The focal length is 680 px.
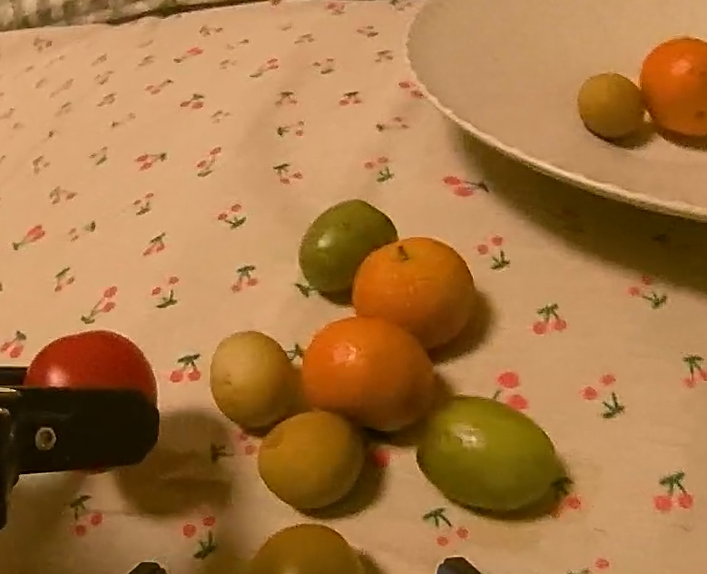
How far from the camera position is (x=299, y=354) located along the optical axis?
213 millimetres

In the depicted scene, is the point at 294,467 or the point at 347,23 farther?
the point at 347,23

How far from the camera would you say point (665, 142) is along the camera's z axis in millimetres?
253

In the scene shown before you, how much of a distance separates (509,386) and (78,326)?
158 mm

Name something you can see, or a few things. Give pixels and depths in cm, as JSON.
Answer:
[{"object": "yellowish fruit", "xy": [310, 457], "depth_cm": 16.6}, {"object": "pale fruit", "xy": [251, 376], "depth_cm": 18.7}, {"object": "small brownish fruit", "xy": [610, 103], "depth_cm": 24.3}]

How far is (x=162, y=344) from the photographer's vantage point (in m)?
0.225

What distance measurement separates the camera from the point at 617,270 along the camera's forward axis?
21.2cm

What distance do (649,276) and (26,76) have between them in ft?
1.372

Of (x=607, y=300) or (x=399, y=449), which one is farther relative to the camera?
(x=607, y=300)

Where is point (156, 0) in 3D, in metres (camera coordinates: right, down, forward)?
(-0.127, -0.199, 0.418)

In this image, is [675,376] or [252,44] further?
[252,44]

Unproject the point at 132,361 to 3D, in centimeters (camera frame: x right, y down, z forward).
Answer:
(-5.7, 1.8, 17.0)

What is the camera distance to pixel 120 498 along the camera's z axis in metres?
0.185

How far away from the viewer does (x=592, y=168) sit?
0.735 ft

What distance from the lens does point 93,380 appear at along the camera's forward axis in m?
0.161

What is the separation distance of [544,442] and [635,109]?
15.2cm

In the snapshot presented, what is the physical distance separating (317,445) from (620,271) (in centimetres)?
11.7

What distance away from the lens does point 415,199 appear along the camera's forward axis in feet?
0.824
